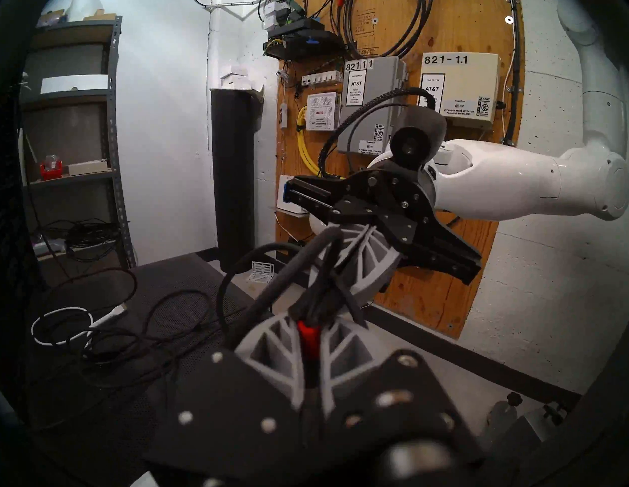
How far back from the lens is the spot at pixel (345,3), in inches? Roughly 36.4 inches
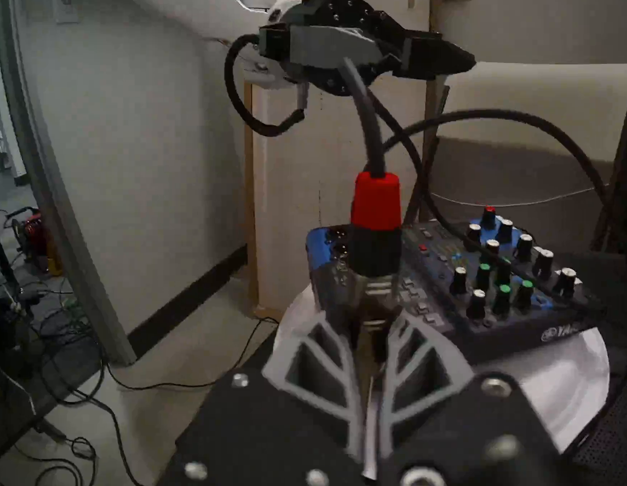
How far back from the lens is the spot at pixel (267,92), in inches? Roughly 45.1 inches
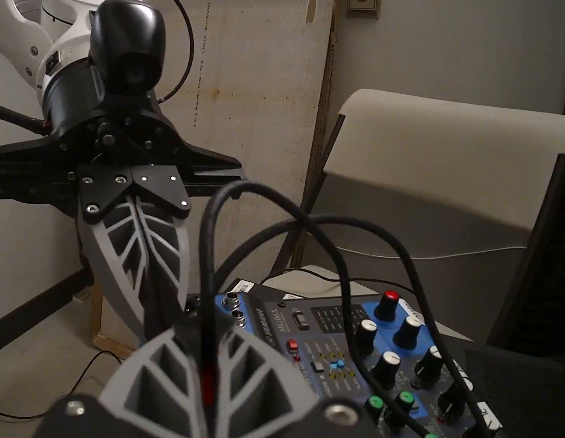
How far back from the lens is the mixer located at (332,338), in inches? Roughly 9.4 inches
